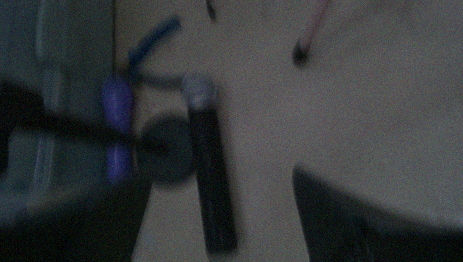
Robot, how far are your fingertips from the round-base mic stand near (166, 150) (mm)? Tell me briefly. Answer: Measured from the fingertips, the round-base mic stand near (166, 150) is 207 mm away.
